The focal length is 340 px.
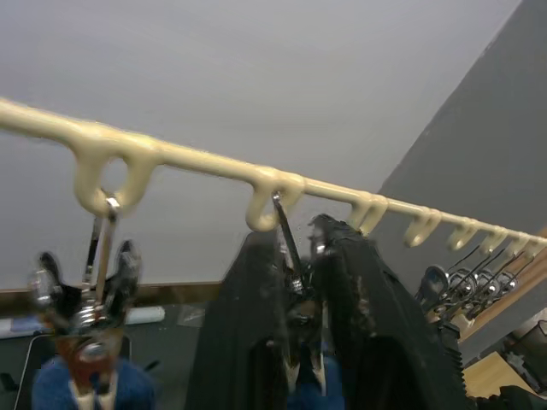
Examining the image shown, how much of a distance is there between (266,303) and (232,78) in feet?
2.208

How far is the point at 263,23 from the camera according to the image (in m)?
0.630

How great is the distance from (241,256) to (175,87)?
640mm

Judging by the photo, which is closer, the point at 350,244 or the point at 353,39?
the point at 350,244

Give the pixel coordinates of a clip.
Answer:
(292,281)

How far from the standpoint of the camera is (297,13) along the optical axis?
642 mm

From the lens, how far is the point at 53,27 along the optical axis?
1.710 ft

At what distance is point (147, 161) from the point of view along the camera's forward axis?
0.298 ft

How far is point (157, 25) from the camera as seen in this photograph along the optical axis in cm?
56.8

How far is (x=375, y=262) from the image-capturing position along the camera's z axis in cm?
7.5

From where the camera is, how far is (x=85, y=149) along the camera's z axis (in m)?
0.083

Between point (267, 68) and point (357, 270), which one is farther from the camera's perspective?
point (267, 68)

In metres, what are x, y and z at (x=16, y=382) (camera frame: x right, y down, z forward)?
(-0.581, 0.413, 0.757)

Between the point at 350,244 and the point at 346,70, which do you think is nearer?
the point at 350,244

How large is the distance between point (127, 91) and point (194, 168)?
0.609m

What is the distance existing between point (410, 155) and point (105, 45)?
0.828 meters

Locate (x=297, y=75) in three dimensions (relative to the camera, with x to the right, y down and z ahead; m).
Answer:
(0.053, -0.270, 0.729)

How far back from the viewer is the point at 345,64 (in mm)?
756
